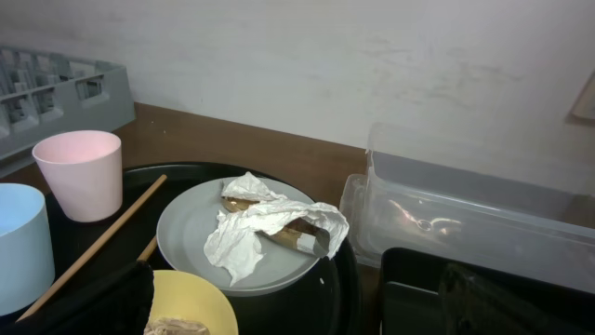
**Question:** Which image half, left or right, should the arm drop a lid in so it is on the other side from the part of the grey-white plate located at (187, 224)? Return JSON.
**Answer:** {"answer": "right"}

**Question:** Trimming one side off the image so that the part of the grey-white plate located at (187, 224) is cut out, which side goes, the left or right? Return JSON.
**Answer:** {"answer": "left"}

